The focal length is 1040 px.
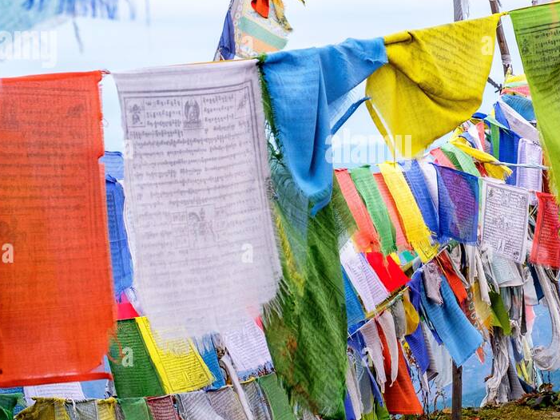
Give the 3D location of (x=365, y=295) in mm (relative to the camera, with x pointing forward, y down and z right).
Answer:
(7595, 625, 628)

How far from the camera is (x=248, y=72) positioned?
12.9ft

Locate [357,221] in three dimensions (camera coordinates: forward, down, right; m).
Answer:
(6.83, 0.08, 0.51)

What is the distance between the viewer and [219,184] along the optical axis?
150 inches

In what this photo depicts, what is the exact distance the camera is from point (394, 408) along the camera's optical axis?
27.5 ft

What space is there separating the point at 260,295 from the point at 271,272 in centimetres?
10

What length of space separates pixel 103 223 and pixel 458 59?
183 centimetres

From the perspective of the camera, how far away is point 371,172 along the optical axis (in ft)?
23.1

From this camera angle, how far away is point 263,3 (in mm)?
7527

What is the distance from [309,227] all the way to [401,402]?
14.5ft

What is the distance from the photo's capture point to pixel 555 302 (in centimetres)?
1024

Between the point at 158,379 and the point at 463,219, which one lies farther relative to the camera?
the point at 463,219

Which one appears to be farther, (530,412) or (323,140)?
(530,412)

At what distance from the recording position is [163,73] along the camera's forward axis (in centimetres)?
368

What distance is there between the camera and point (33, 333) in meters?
3.55

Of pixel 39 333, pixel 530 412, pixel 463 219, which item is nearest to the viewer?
pixel 39 333

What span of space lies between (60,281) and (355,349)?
4.50 m

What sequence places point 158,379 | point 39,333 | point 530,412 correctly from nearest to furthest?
point 39,333
point 158,379
point 530,412

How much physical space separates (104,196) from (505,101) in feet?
23.2

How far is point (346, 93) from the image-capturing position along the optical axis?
4342 millimetres

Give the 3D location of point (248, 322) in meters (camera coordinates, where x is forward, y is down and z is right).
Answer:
(3.88, 0.42, -0.11)

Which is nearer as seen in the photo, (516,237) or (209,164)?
(209,164)

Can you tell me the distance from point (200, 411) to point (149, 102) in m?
2.73
